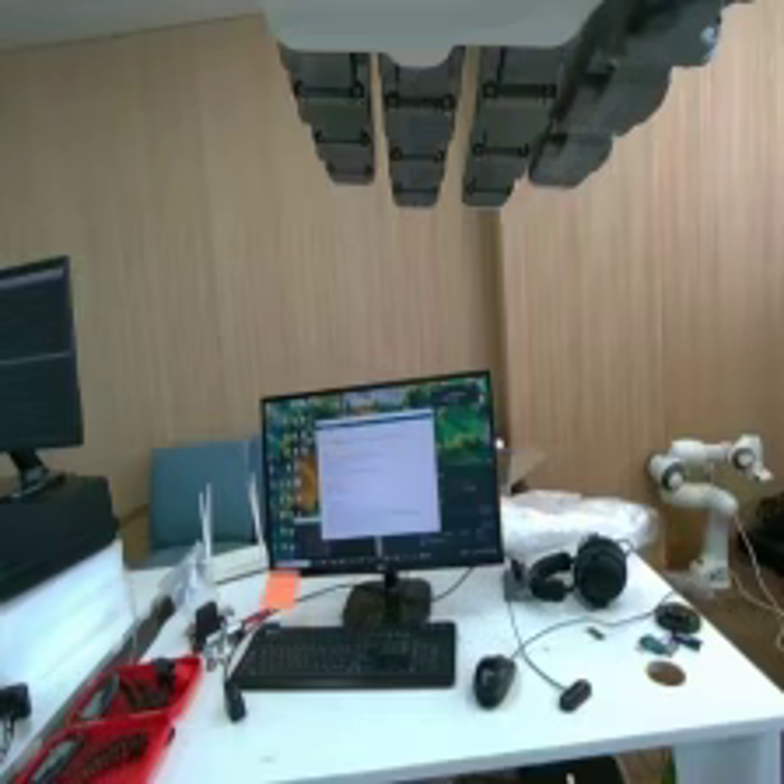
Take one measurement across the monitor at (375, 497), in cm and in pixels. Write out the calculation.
Physical size ≈ 52.5 cm
Edge pixels: (268, 505), (495, 490)
Size in the image = √((495 − 268)² + (505 − 490)²) = 227 px
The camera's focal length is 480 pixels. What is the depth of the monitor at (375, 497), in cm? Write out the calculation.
Distance = focal length × physical size / size in the image = 480 × 52.5 / 227 = 111.0 cm
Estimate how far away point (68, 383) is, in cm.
108.4
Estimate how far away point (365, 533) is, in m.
1.092
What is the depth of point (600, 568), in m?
1.004
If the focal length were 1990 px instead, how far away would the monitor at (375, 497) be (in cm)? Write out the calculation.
Distance = focal length × physical size / size in the image = 1990 × 52.5 / 227 = 460.2 cm
